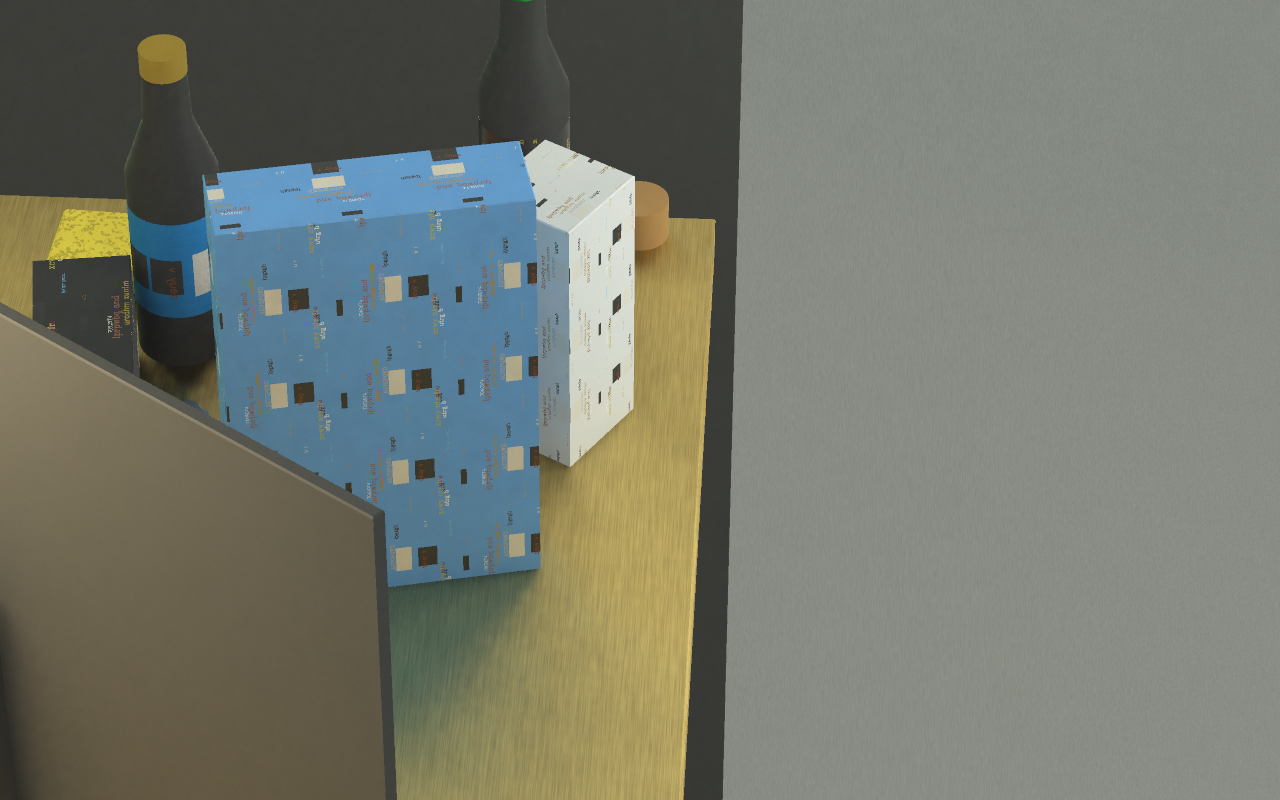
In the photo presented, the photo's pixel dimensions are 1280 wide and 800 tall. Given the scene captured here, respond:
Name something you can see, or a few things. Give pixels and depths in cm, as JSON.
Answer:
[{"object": "box", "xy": [582, 298], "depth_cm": 262.9}]

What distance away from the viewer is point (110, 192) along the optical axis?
10.948 feet

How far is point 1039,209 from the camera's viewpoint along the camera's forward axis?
4470 mm

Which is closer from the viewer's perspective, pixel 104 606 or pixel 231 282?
pixel 104 606

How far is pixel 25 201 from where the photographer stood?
2914 mm

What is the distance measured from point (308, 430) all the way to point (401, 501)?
0.274ft

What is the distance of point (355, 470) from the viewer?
2549 mm

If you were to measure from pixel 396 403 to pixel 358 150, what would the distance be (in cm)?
80.5

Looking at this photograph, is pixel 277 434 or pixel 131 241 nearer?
pixel 277 434

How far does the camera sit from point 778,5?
475.8 centimetres

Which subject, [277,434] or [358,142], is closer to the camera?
[277,434]

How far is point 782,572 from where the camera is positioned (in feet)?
13.220

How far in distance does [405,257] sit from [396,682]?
0.881 feet

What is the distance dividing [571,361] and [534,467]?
0.330 feet

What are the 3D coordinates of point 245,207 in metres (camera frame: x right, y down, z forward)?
(-0.226, -0.110, 2.438)

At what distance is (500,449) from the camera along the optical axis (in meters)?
2.560

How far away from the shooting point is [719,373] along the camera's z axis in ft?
11.234

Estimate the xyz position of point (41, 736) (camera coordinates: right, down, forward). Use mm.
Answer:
(-315, 177, 2240)
